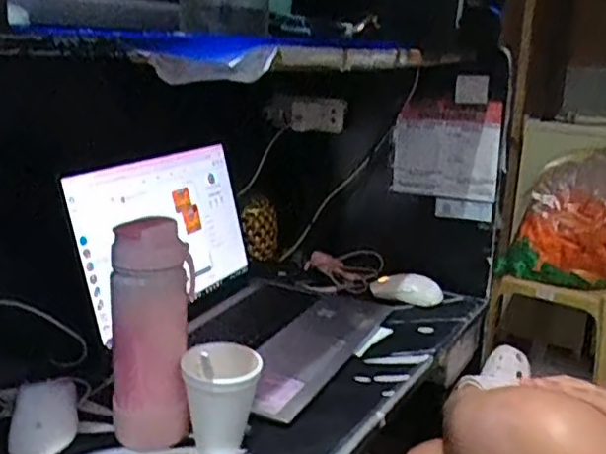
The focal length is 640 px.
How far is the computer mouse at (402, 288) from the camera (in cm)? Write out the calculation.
Opposite edges: (371, 283), (444, 297)
Actual size ~ 12.1 cm
Apparent size = sqrt((444 - 371)**2 + (297 - 283)**2) = 74 px
Depth = focal length * actual size / apparent size = 640 * 12.1 / 74 = 104.6 cm
